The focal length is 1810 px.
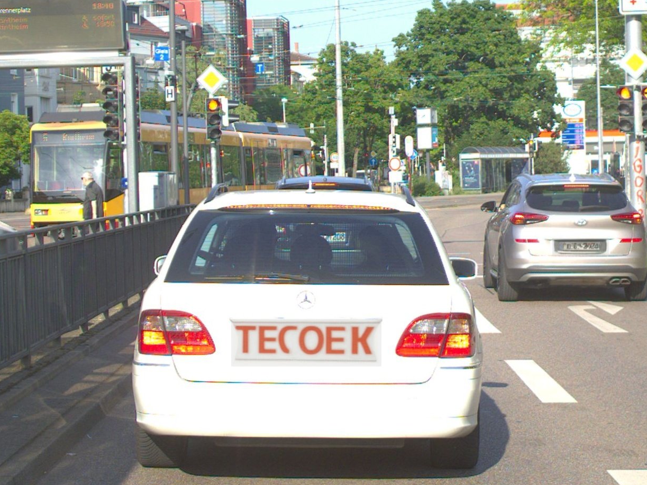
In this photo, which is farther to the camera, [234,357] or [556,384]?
[556,384]

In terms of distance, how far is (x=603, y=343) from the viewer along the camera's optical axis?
17338 mm

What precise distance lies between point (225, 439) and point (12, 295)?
382 cm

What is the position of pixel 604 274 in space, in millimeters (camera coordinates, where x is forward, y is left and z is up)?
(22331, -3473, -398)

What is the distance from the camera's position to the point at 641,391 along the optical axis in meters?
13.4

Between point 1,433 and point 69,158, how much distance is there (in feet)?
121

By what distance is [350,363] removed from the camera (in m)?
8.42

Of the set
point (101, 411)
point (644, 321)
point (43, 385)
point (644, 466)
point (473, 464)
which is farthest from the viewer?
point (644, 321)

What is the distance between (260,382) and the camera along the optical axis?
8411 millimetres

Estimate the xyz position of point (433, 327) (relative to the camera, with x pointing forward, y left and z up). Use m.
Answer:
(8.41, -0.51, -0.39)

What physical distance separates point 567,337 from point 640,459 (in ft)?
26.3

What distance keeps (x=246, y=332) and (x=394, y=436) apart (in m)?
0.83

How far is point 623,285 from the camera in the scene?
75.1ft

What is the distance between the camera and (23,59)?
20.6 metres

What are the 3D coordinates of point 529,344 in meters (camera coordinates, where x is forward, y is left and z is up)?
(17.40, -1.98, -0.97)

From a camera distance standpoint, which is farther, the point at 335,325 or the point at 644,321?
the point at 644,321

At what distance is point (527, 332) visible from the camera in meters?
18.8

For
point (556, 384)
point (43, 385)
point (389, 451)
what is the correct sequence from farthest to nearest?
point (556, 384), point (43, 385), point (389, 451)

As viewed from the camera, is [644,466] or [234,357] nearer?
[234,357]

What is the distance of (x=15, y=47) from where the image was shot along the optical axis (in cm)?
2030

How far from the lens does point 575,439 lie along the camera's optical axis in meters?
10.9

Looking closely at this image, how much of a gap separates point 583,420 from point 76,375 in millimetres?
3719

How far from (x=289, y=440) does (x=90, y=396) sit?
3.78 metres
